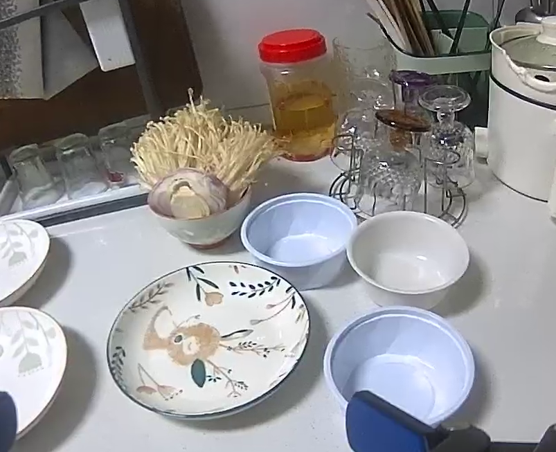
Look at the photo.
20 cm: is point (x=139, y=146) farther than that from the camera?
A. Yes
B. No
-> A
Looking at this photo, what's the depth of point (x=293, y=240)?
A. 81 cm
B. 57 cm
-> B
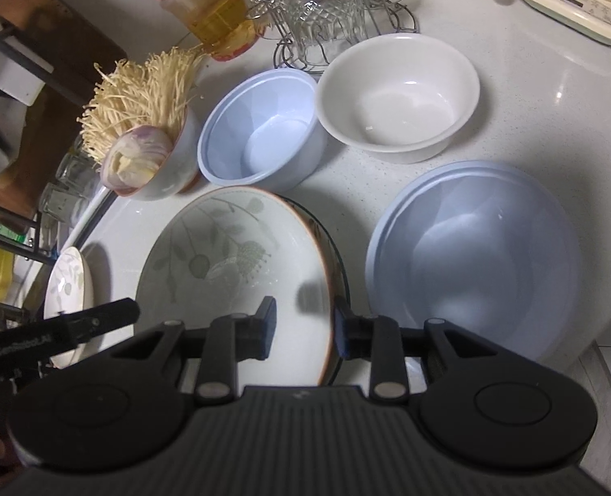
10 cm: is point (x=309, y=25) farther than that from the camera?
A. Yes
B. No
-> A
Looking at this photo, what's the depth of point (x=464, y=162)?
A. 35 cm
B. 15 cm
C. 23 cm
-> B
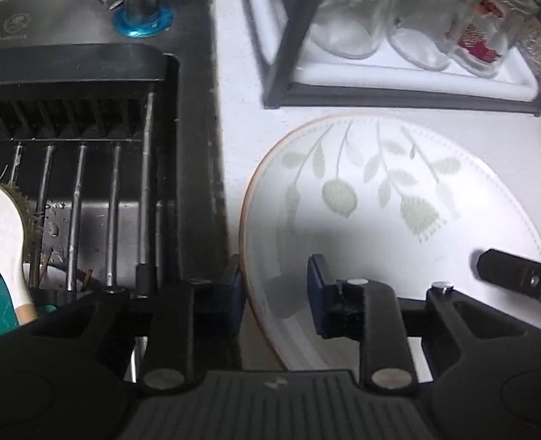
42 cm: is point (x=342, y=217) farther than that from the camera?
A. No
B. Yes
-> A
Looking at this photo, what's the depth of point (x=123, y=177)?
A. 27 cm
B. 11 cm
C. 18 cm
-> A
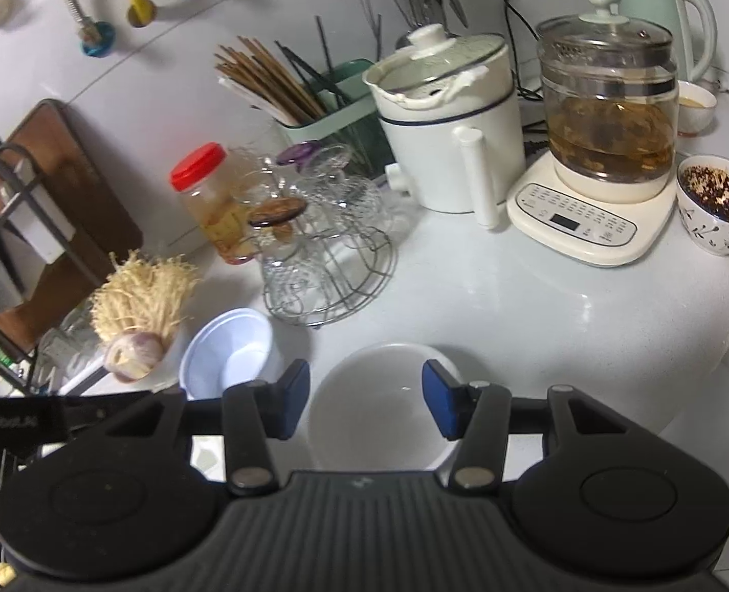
54 cm: is point (x=655, y=413) farther than that from the camera?
A. Yes
B. No
-> B
Looking at this photo, what's the depth of point (x=502, y=109)?
A. 34 cm
B. 64 cm
-> A
